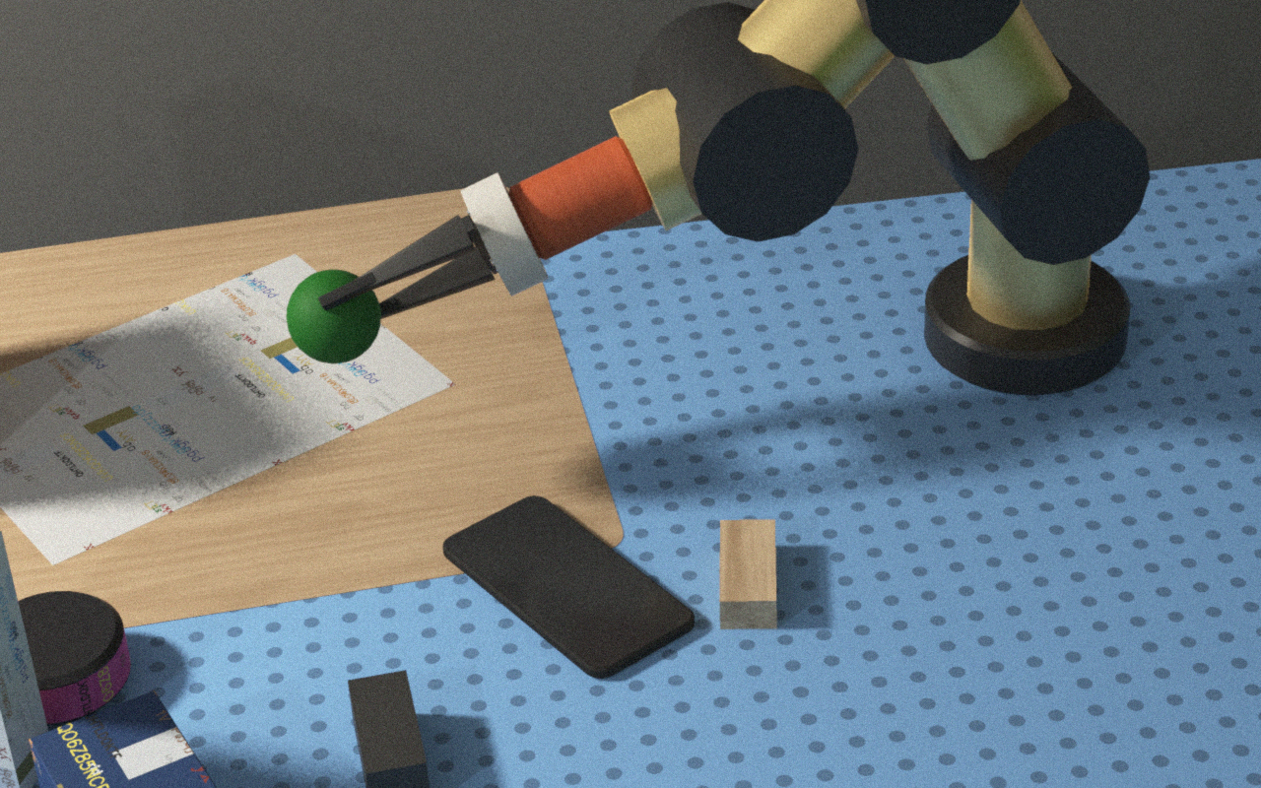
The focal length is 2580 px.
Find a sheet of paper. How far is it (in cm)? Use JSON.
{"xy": [182, 410], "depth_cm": 170.9}
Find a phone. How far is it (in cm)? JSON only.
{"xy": [568, 586], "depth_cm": 153.4}
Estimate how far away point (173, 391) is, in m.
1.727
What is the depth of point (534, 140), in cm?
222.6
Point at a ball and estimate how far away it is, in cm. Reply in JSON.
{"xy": [335, 324], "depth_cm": 152.2}
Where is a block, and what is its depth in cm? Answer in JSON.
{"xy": [748, 574], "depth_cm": 151.6}
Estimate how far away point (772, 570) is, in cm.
151.8
